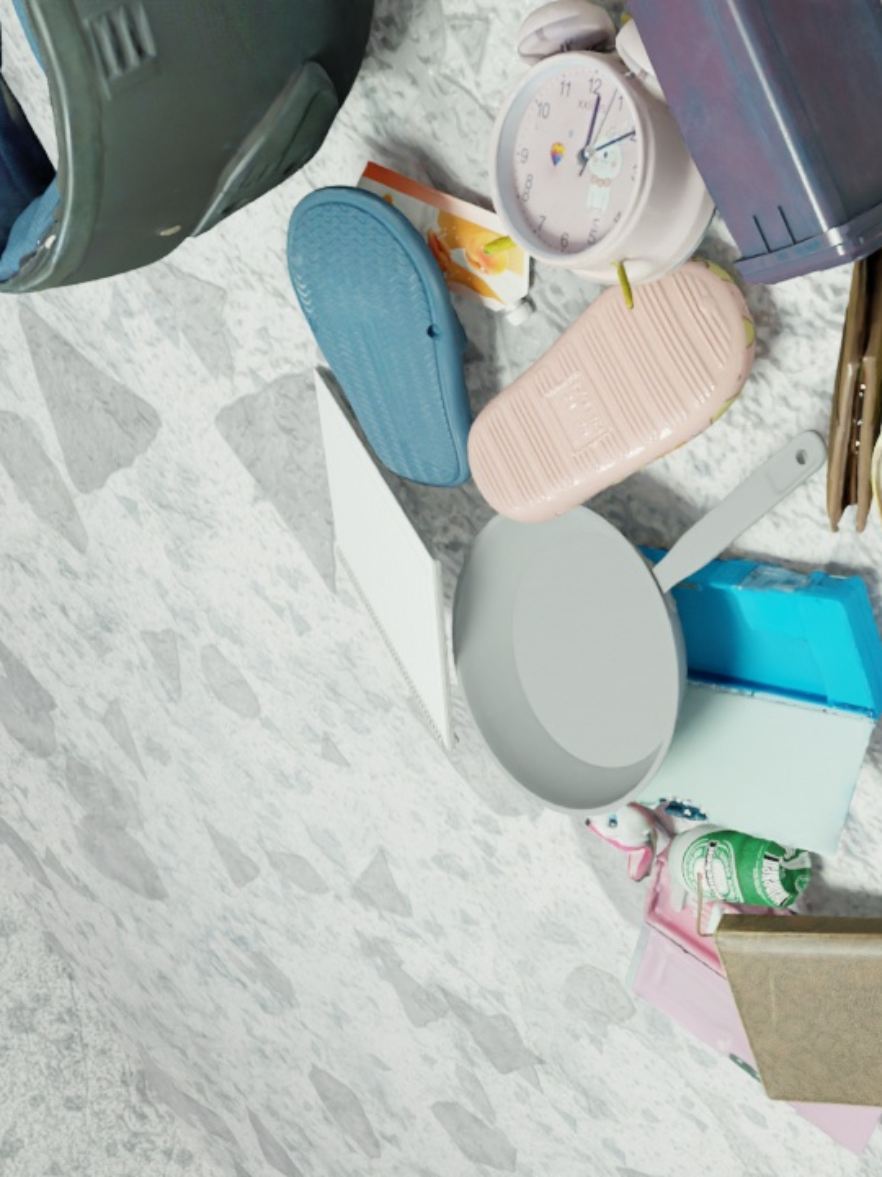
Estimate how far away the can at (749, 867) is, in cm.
104.4
